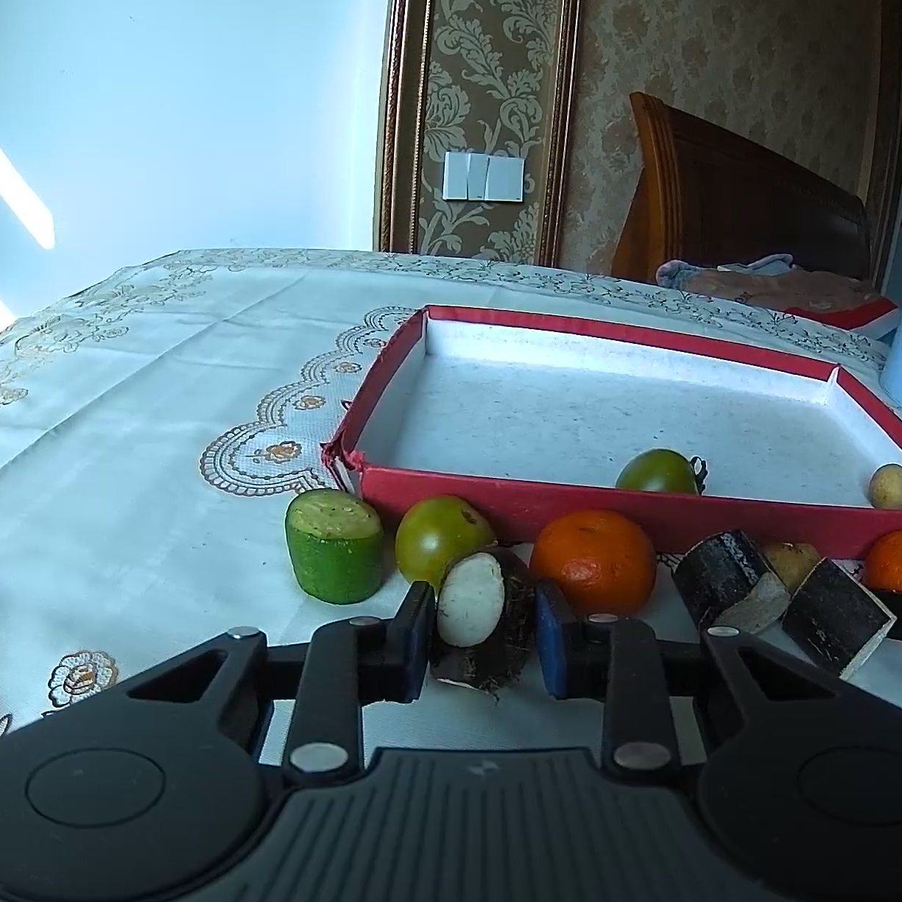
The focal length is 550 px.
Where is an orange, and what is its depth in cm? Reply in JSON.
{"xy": [596, 556], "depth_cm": 16.8}
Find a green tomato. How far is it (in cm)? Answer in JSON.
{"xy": [441, 529], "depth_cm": 17.0}
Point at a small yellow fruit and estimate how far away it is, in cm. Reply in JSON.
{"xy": [891, 489], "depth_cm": 24.1}
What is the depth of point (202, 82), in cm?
62.8
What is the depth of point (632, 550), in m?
0.170
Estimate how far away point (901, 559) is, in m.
0.179
